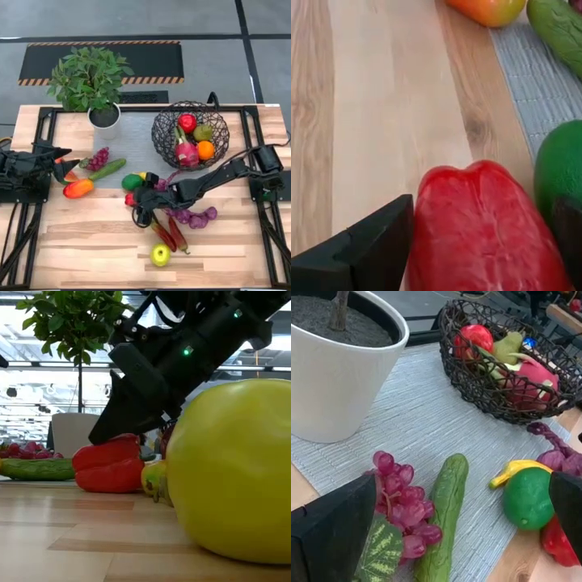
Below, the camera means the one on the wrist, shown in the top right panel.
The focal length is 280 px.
Prompt: From the camera, how far is the red pepper at (485, 240)? Answer in cm.
Response: Around 9.6 centimetres.

